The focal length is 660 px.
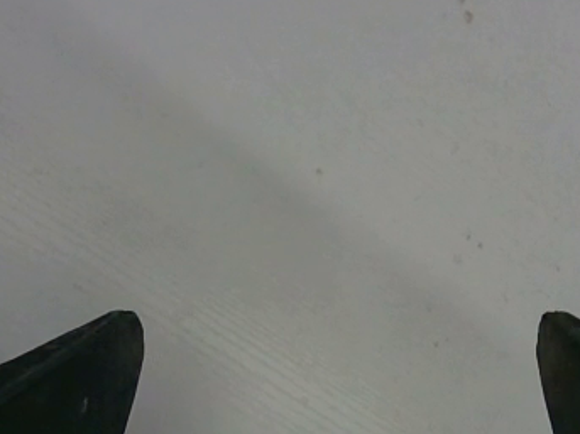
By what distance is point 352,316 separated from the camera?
11.96 inches

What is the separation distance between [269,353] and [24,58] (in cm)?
15.7

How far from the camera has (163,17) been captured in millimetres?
303

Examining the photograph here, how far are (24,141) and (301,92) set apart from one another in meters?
0.122

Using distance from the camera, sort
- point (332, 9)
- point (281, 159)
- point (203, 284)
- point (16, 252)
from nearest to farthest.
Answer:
1. point (16, 252)
2. point (203, 284)
3. point (281, 159)
4. point (332, 9)

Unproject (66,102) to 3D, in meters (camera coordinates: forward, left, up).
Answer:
(0.282, 0.090, 0.046)

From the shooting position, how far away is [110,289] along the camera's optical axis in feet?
0.894

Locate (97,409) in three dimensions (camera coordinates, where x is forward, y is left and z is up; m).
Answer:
(0.130, 0.037, -0.037)

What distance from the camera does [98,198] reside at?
10.96 inches

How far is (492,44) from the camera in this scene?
363 mm

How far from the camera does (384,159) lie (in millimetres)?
326

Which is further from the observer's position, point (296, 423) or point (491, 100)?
point (491, 100)

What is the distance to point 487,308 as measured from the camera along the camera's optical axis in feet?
1.081

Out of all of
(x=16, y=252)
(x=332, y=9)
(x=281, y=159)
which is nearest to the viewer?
(x=16, y=252)

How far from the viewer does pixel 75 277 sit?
26.9 cm

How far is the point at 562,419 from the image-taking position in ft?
0.420

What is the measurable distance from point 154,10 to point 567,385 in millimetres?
245

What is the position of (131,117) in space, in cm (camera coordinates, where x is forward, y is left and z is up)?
(28.9, 6.6, 4.2)

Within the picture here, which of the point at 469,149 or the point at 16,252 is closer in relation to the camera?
the point at 16,252

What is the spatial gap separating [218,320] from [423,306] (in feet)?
0.331

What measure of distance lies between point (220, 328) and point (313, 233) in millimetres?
61

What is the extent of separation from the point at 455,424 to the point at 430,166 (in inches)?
5.12

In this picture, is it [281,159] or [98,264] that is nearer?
[98,264]
